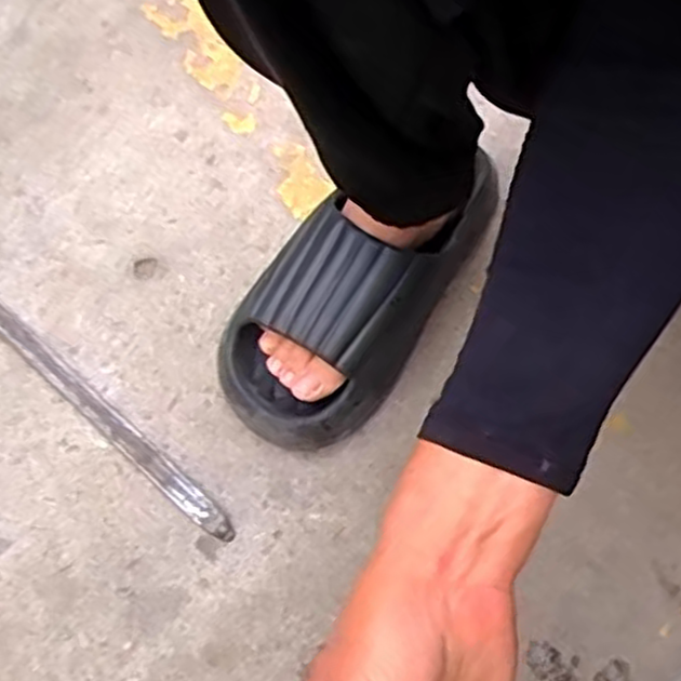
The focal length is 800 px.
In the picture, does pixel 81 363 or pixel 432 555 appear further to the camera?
pixel 81 363

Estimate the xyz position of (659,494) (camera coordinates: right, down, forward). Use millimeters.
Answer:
(228, 110, 558)

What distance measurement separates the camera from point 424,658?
11.16 inches

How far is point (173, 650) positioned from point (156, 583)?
1.80 inches

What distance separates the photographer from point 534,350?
0.318 meters

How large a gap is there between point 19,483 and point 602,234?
0.435 metres

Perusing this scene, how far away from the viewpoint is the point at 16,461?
57.0 cm

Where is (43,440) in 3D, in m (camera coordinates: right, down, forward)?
(-0.213, 0.072, 0.576)

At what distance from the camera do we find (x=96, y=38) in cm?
73.6

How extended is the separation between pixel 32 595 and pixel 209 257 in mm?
279

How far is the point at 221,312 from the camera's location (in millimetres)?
620

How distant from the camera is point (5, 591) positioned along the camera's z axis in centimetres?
53.3

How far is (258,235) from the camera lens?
0.651 meters

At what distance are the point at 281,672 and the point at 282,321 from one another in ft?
0.772

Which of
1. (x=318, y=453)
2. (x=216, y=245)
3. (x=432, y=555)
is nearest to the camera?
(x=432, y=555)

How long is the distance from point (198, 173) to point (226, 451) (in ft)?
0.794

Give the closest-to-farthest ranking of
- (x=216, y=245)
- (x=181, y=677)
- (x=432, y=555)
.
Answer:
(x=432, y=555) → (x=181, y=677) → (x=216, y=245)

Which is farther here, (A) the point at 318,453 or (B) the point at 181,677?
(A) the point at 318,453

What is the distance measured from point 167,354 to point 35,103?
0.261 m

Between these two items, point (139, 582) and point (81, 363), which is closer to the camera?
point (139, 582)

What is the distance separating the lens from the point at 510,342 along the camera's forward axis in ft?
1.066

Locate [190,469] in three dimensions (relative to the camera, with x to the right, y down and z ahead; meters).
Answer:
(-0.106, 0.092, 0.567)

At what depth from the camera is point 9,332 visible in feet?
1.978
